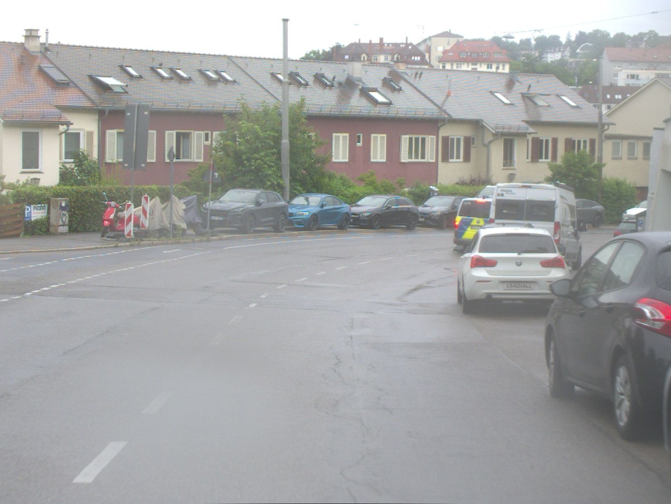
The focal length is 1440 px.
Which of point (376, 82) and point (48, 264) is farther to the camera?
point (376, 82)

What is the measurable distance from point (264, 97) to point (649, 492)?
63.9m

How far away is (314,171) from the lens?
61.9 meters

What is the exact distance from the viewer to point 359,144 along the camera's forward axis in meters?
75.3

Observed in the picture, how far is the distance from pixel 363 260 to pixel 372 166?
35.6 meters

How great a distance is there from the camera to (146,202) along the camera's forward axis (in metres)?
43.7

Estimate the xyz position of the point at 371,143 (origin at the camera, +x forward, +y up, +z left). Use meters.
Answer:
(76.10, 5.70, -1.92)

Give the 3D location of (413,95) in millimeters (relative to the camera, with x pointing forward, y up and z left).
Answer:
(79782, 8627, -4321)

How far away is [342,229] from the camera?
56615 mm

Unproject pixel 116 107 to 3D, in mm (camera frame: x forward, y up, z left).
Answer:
(63886, 6373, 9747)

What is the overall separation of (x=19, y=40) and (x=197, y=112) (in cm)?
876

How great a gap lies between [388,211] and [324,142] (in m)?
4.10

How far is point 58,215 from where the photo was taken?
149 ft

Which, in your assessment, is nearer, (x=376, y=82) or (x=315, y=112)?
(x=315, y=112)

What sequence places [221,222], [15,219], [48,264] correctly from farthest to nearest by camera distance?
[221,222] → [15,219] → [48,264]

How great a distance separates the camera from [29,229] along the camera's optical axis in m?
44.9

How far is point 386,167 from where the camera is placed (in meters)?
76.8

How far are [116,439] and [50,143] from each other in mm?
52323

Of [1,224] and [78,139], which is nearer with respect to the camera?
[1,224]

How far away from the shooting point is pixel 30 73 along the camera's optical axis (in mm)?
63042

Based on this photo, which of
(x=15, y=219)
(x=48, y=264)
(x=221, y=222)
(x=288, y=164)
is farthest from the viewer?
(x=288, y=164)

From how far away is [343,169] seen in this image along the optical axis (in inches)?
2447

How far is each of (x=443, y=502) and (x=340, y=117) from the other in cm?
6684
